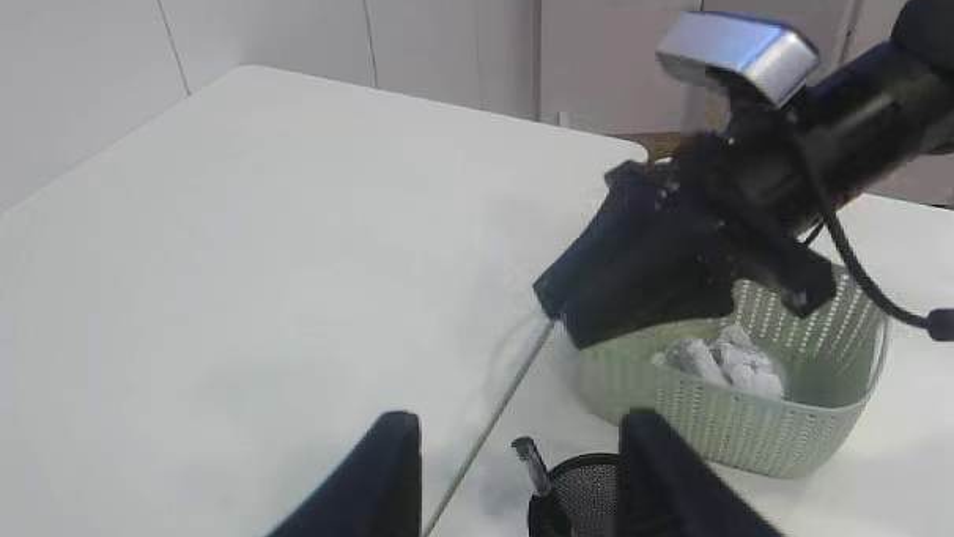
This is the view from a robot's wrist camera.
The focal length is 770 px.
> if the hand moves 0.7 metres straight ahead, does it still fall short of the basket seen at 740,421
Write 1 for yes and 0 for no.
0
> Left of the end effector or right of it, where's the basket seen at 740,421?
right
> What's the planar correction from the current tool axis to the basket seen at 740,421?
0.149 metres right; 0.206 metres down
